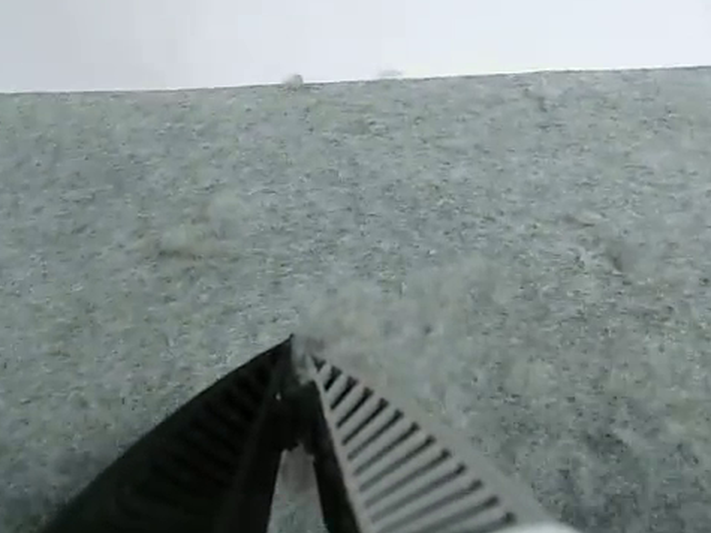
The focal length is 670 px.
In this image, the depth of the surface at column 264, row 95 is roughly 413 mm.
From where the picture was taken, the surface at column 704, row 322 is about 271 mm away.
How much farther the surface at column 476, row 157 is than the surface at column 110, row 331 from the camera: 94 mm.
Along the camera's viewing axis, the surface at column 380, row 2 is 406 mm out.
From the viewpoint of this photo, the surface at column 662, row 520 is 210 mm away.
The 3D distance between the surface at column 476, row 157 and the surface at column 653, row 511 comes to 201 mm.
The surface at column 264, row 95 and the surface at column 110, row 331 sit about 201 mm from each other.
